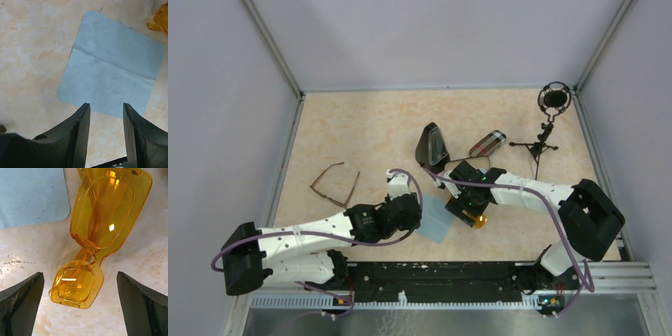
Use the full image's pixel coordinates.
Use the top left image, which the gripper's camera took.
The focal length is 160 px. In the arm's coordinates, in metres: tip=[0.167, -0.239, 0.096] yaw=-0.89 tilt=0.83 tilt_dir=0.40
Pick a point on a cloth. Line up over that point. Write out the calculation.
Cloth: at (113, 69)
Spot straight below the gripper: (89, 95)
Gap right in the picture: about 0.037 m
Gap up in the picture: about 0.039 m
Picture right, in the arm's axes = (cos(yaw), sin(yaw)) = (cos(-0.89), sin(-0.89)) = (0.629, -0.777)
Picture up, in the arm's axes = (-sin(yaw), cos(yaw)) = (0.777, 0.629)
Move = gap right * picture right + gap up * picture up = 0.037 * (0.629, -0.777) + 0.039 * (0.777, 0.629) = (0.054, -0.004) m
New position = tip + move = (0.167, -0.239) + (0.054, -0.004) = (0.221, -0.243) m
Length of the move = sqrt(0.054^2 + (-0.004)^2) = 0.054 m
Lined up before the move (within 0.02 m)? 0.054 >= 0.02, so no
